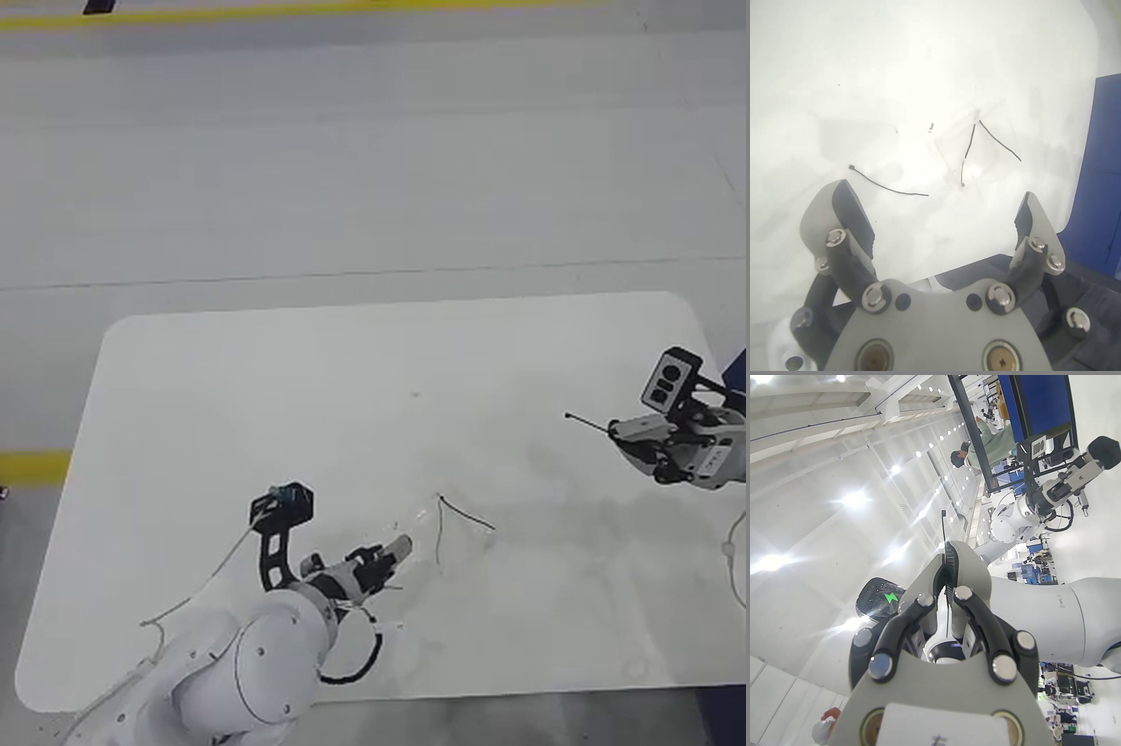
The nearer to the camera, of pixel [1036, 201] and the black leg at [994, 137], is pixel [1036, 201].
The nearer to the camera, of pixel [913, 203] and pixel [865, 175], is pixel [865, 175].
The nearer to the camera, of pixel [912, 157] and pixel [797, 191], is pixel [797, 191].
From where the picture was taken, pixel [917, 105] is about 19.0 centimeters away.
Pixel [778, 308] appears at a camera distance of 15.3 centimeters.
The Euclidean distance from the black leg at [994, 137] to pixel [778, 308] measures 33.4 centimeters.
